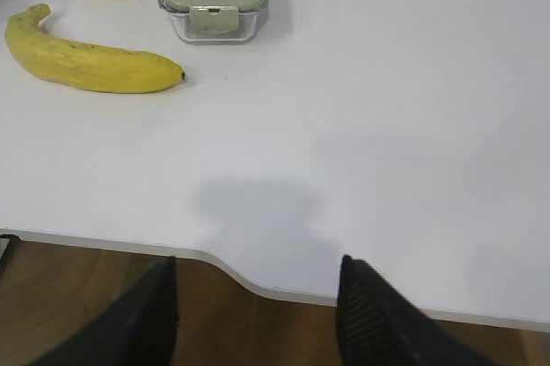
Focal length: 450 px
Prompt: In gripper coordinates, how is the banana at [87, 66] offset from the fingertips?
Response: left by 14.7 centimeters / up by 1.1 centimeters / forward by 32.6 centimeters

